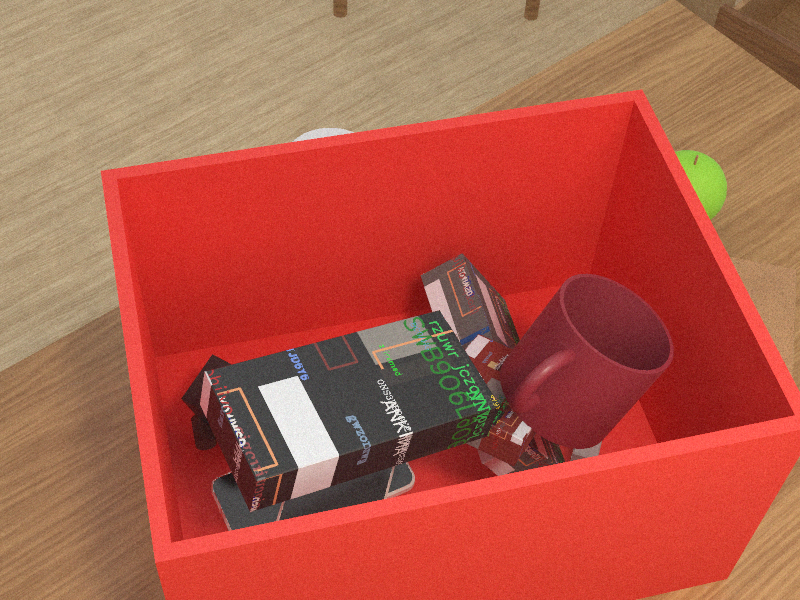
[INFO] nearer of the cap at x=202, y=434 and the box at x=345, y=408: The box.
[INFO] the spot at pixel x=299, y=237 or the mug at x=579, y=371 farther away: The spot at pixel x=299, y=237.
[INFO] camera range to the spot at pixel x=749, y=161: 1186 millimetres.
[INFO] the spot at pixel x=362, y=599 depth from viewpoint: 787 millimetres.
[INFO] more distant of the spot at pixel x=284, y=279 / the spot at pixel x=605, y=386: The spot at pixel x=284, y=279.
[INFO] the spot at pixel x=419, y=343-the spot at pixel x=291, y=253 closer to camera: The spot at pixel x=419, y=343.
